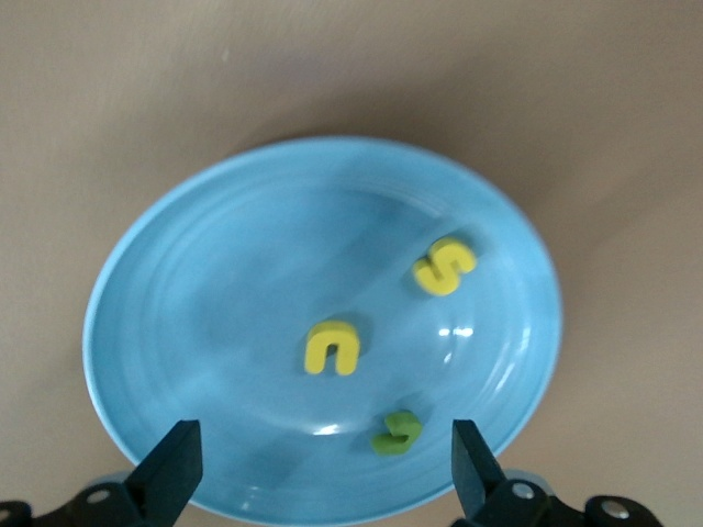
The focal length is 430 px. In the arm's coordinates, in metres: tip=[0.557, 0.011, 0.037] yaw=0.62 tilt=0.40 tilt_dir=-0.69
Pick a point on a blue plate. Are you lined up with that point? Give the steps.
Blue plate: pixel (297, 235)
Going straight down, the gripper lands at: (323, 365)
Offset right in the image ~ -0.007 m
Offset up in the image ~ 0.065 m
Image right, in the arm's axes = (cos(yaw), sin(yaw)) = (cos(0.62), sin(0.62)) = (0.814, 0.581)
Image up, in the arm's axes = (-sin(yaw), cos(yaw)) = (-0.581, 0.814)
Move = offset right * image right + offset up * image up = -0.007 * (0.814, 0.581) + 0.065 * (-0.581, 0.814) = (-0.043, 0.049) m
Goal = tip + move = (0.557, 0.011) + (-0.043, 0.049) = (0.514, 0.060) m
Distance to move = sqrt((-0.043)**2 + 0.049**2) = 0.065 m
Lined up (within 0.02 m)? 0.065 >= 0.02, so no
